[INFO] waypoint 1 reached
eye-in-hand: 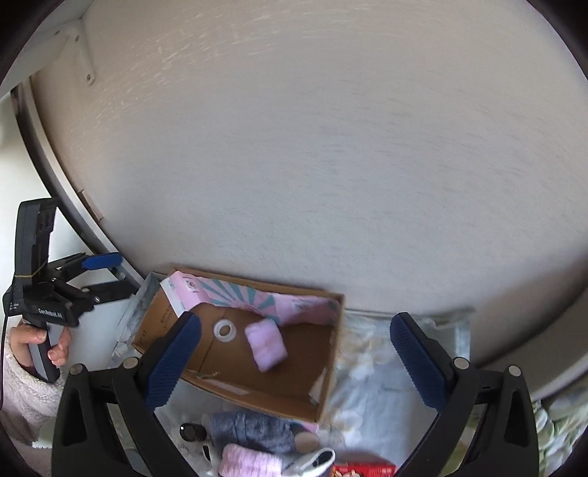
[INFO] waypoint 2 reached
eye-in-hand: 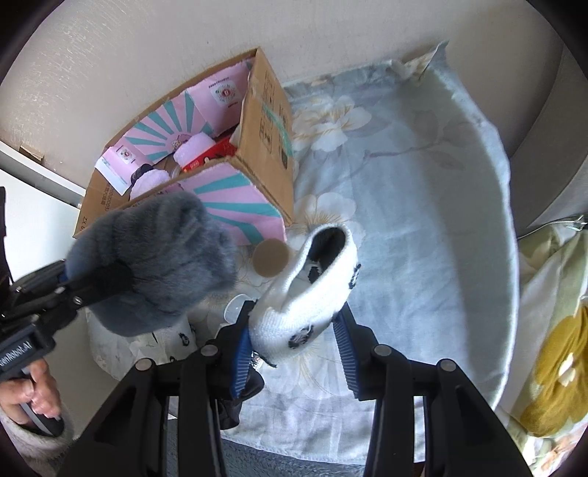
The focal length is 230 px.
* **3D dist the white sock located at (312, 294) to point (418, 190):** 0.150 m.
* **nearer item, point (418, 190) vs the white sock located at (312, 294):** The white sock located at (312, 294).
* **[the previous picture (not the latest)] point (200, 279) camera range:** 0.374 m.
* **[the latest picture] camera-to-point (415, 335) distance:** 0.143 m.
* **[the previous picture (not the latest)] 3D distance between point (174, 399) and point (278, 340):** 0.219 m.
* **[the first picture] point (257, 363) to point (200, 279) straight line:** 0.174 m.
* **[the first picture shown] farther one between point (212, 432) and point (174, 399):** Point (174, 399).
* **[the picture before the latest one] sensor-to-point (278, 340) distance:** 0.353 m.
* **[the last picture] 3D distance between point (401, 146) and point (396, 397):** 0.221 m.
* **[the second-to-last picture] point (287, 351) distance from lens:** 0.373 m.
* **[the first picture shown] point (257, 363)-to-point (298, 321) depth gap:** 0.062 m.
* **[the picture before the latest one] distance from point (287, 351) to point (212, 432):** 0.199 m.
